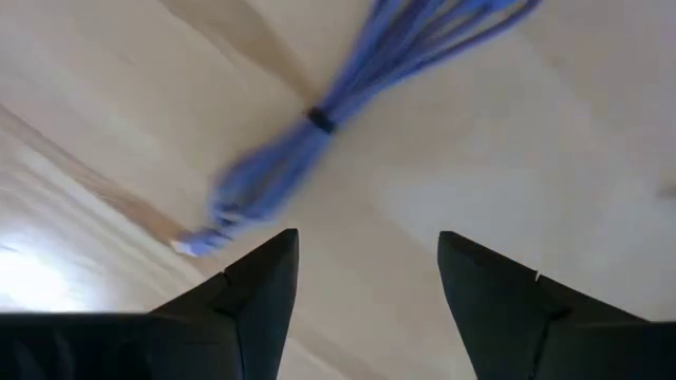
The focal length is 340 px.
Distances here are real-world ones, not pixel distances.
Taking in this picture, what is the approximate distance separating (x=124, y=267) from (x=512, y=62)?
20.7cm

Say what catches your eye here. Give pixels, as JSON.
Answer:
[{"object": "black tie", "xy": [316, 119]}, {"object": "purple bundled USB cable", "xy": [349, 95]}]

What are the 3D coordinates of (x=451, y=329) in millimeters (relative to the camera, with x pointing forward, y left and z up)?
(180, -59, -72)

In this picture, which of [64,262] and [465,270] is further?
[64,262]

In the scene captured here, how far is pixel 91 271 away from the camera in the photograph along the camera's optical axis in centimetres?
17.8

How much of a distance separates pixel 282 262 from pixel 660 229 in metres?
0.18

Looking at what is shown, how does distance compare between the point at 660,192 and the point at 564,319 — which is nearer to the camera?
the point at 564,319

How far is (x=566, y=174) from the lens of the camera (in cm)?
15.0

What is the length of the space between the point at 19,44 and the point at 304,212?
139mm

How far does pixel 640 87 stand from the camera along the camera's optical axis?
13.7 cm

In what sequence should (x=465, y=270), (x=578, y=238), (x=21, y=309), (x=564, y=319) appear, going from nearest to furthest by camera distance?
1. (x=564, y=319)
2. (x=465, y=270)
3. (x=578, y=238)
4. (x=21, y=309)

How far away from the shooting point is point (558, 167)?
150mm

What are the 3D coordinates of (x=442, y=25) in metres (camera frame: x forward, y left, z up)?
(0.128, -0.038, 0.063)

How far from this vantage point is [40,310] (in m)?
0.19

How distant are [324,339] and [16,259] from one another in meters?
0.17

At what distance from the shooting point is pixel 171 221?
166 mm

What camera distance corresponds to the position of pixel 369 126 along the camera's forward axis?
14.7 cm

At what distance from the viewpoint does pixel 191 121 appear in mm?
150
